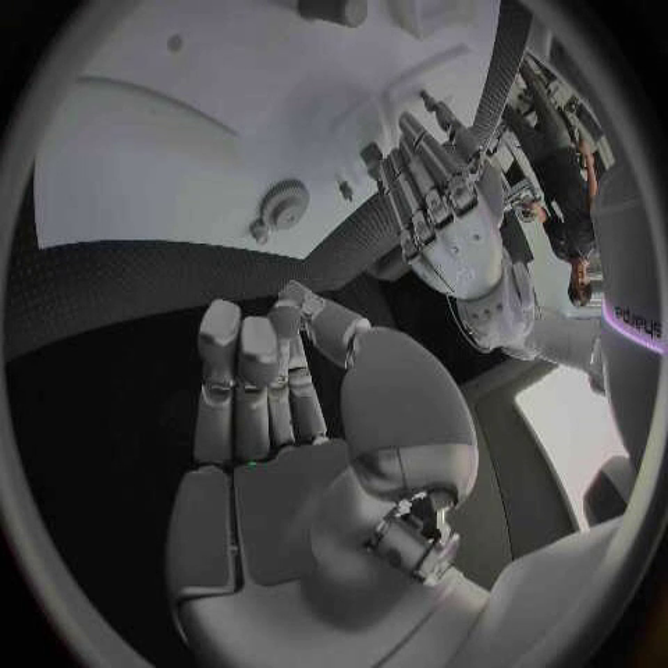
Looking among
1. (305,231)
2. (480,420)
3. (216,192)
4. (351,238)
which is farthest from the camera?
(480,420)

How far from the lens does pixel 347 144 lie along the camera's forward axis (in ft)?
0.534

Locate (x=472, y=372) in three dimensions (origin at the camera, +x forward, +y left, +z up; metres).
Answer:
(2.219, -2.079, -0.456)

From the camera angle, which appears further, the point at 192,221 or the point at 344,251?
the point at 344,251

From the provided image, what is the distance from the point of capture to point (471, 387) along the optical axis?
222.5 centimetres

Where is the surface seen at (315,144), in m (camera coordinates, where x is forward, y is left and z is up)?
(0.147, 0.014, 0.149)

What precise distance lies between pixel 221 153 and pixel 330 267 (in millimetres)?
412

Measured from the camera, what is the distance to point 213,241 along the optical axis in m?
0.185

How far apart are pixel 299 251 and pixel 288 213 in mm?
138

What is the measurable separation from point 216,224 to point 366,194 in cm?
23.1

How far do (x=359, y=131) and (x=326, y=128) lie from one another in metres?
0.042

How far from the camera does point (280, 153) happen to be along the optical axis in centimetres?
13.9

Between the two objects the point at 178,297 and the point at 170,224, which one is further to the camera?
the point at 178,297

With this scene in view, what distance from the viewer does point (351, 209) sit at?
0.968 feet

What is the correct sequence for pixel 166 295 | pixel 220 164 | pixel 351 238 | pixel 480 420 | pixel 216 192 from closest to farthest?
pixel 220 164
pixel 216 192
pixel 166 295
pixel 351 238
pixel 480 420

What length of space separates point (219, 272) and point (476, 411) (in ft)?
9.623

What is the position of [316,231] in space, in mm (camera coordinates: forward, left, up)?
(303, 21, 140)

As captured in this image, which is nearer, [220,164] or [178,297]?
[220,164]

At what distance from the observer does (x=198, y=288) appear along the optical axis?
239 millimetres

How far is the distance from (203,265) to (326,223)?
0.199 metres

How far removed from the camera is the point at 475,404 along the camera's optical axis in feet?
6.754

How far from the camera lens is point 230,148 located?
0.352ft

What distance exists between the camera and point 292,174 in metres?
0.169
